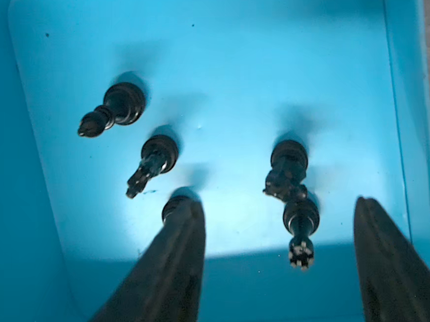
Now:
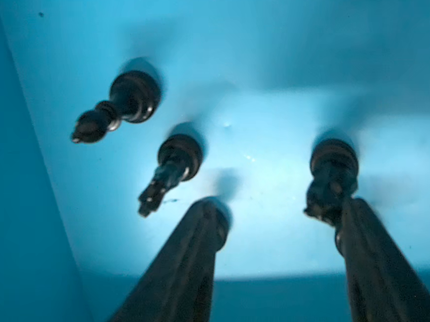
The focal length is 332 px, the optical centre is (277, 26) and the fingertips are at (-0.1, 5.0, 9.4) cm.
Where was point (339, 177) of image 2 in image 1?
[291, 167]
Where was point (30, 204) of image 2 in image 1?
[27, 195]
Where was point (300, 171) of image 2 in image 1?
[258, 164]
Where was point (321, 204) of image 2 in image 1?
[277, 185]
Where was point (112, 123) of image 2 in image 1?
[108, 122]
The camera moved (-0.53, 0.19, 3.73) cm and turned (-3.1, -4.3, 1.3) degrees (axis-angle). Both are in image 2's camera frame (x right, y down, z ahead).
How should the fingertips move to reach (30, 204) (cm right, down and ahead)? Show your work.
In image 1: (27, 195)
Lens distortion: small
Without the rotation = (27, 195) rotated by (3.1, 4.3, -1.3) degrees = (73, 170)
Shift in x = 73 - 30 = 43 px
Pixels from centre = 73 - 277 = -204 px
Depth = (focal length · move right - pixels from centre · move ahead) / shift = (332 · (-0.53) - (-204) · 3.73) / 43 = (-175.96 - (-760.92)) / 43 = 584.96 / 43 = 13.6 cm
Right of the camera ≈ -10.1 cm
Down from the camera ≈ 6.9 cm
Offset = (right, down, depth) - fingertips = (-10.1, 6.9, 13.6) - (-0.1, 5.0, 9.4) = (-10.0, 1.9, 4.2) cm
Between the fingers? no
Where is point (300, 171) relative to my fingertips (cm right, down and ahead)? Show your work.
In image 1: (258, 164)
Lens distortion: small
Without the rotation = (258, 164) rotated by (3.1, 4.3, -1.3) degrees = (286, 143)
Shift in y = 143 - 171 = -28 px
Pixels from centre = 143 - 26 = 117 px
Depth = (focal length · move down - pixels from centre · move ahead) / shift = (332 · 0.19 - 117 · 3.73) / (-28) = (63.08 - 436.41) / (-28) = -373.33 / (-28) = 13.3 cm
Right of the camera ≈ 0.9 cm
Down from the camera ≈ 5.5 cm
Offset = (right, down, depth) - fingertips = (0.9, 5.5, 13.3) - (-0.1, 5.0, 9.4) = (1.0, 0.5, 3.9) cm
Between the fingers? no
